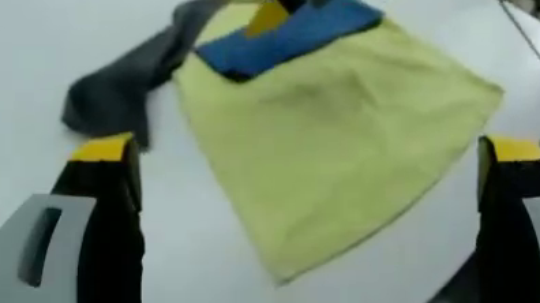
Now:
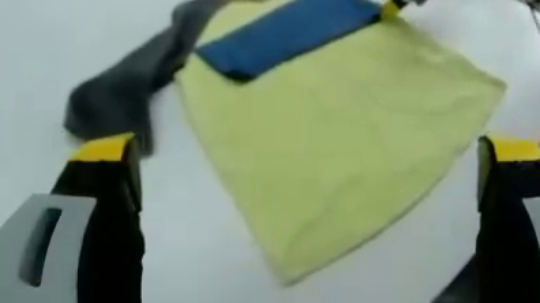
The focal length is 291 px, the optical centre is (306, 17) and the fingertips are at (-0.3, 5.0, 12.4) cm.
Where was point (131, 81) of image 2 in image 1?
[130, 78]
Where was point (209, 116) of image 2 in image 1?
[206, 115]
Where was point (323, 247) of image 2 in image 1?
[321, 245]
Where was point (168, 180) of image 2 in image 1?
[165, 176]
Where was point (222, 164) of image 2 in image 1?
[218, 162]
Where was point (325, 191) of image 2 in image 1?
[320, 190]
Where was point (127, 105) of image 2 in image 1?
[125, 102]
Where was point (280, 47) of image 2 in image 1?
[278, 48]
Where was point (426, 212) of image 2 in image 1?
[421, 214]
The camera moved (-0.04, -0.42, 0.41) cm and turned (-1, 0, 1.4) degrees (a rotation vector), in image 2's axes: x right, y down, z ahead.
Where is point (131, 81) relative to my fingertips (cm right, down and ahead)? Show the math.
Same point in image 1: (130, 78)
Lens distortion: too large to triangulate
Estimated depth ≈ 28.6 cm
Right of the camera ≈ -20.3 cm
Down from the camera ≈ 7.4 cm
Offset = (right, down, depth) − fingertips = (-20.3, 7.4, 28.6) − (-0.3, 5.0, 12.4) = (-20.0, 2.4, 16.2) cm
Between the fingers? no
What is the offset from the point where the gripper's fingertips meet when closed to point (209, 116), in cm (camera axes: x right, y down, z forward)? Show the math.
Same point in image 1: (206, 115)
Lens distortion: too large to triangulate
Estimated depth ≈ 27.2 cm
Right of the camera ≈ -9.9 cm
Down from the camera ≈ 10.2 cm
Offset = (right, down, depth) − fingertips = (-9.9, 10.2, 27.2) − (-0.3, 5.0, 12.4) = (-9.6, 5.2, 14.8) cm
Between the fingers? no
